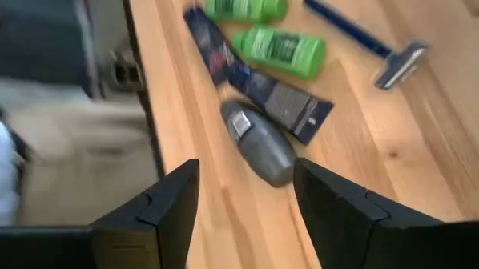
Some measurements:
does the gripper's pointing line pass within 0.025 metres of the grey tube
No

How far am I from the dark sachet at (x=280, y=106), measured at the fingertips, in m?
The fingertips are 0.148 metres from the dark sachet.

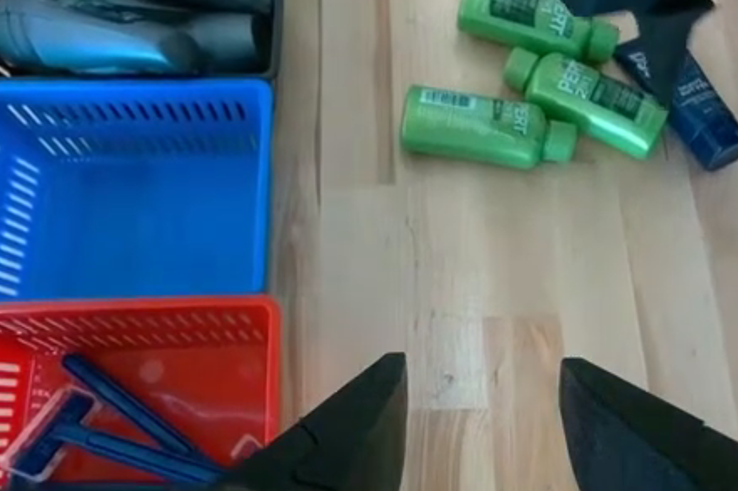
How far am I from the red basket at (x=98, y=339), measured at the fingertips, in m?
The fingertips are 0.232 metres from the red basket at (x=98, y=339).

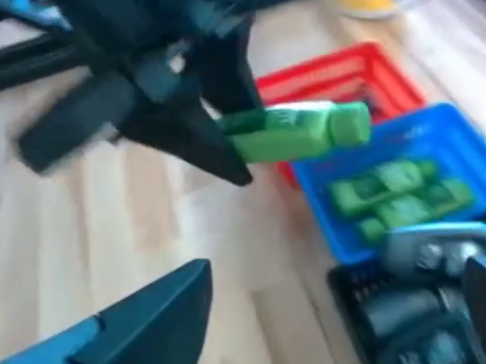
How far am I from the black basket at (x=418, y=324), measured at the fingertips, in m?
The fingertips are 0.197 metres from the black basket at (x=418, y=324).

